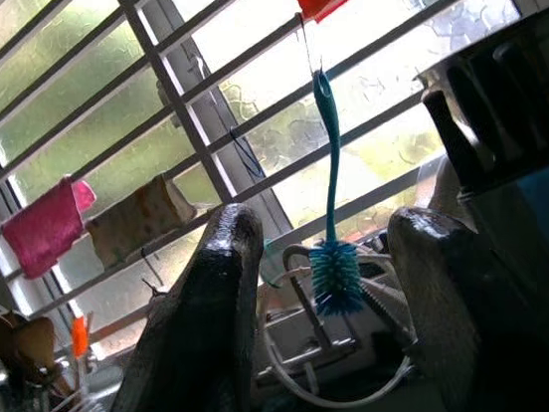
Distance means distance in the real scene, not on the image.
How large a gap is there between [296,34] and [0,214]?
0.80 m

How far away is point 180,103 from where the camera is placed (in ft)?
2.38

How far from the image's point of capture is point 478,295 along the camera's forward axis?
6.5 cm

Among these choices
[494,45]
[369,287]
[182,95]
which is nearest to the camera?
[494,45]

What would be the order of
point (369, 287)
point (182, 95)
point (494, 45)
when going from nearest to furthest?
point (494, 45) < point (369, 287) < point (182, 95)

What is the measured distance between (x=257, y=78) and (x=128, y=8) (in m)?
0.29

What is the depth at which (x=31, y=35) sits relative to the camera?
2.765 ft

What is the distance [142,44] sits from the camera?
746 millimetres

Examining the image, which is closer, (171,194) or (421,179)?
(421,179)

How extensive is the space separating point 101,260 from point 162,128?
0.960 ft

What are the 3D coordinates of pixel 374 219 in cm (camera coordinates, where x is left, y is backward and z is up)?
(-16.6, -65.7, -2.2)

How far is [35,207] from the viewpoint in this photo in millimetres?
843

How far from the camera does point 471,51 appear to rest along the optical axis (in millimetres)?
363

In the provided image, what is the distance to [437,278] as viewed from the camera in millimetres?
76

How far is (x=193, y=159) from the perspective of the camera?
734 millimetres

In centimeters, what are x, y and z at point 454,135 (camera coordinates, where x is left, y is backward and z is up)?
(-17.6, -38.4, 6.9)

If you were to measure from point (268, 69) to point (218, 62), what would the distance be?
0.10 metres

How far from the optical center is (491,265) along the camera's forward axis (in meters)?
0.07

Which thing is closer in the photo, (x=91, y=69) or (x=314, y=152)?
(x=314, y=152)

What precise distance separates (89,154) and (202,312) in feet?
2.87

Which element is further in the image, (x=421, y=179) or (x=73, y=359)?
(x=73, y=359)

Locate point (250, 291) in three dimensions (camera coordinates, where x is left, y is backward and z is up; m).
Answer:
(0.005, -0.080, -0.017)

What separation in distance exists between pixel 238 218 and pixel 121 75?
771 mm
